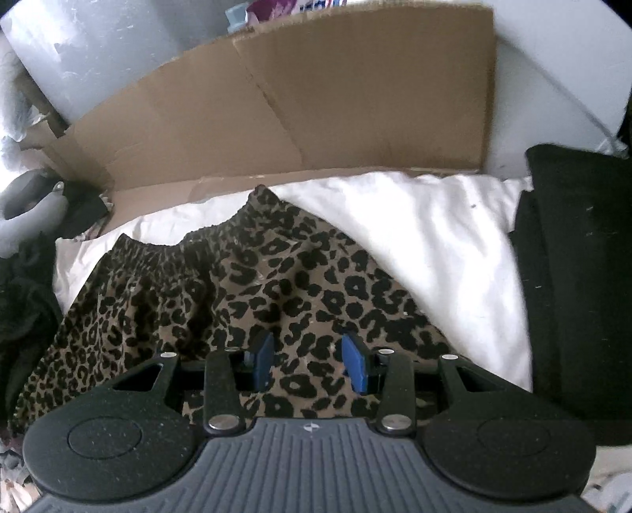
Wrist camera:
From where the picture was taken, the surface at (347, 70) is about 220 mm away.
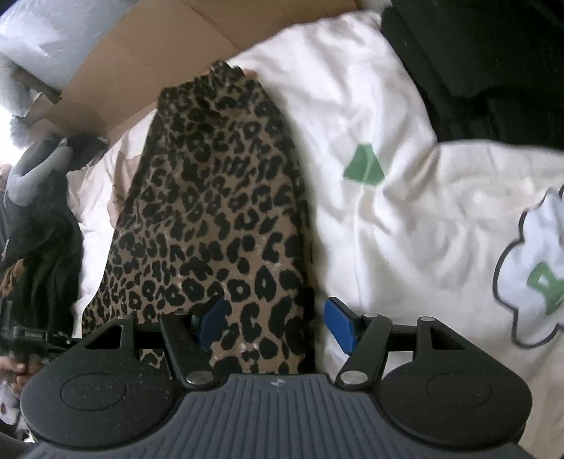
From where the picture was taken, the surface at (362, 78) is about 222 mm away.
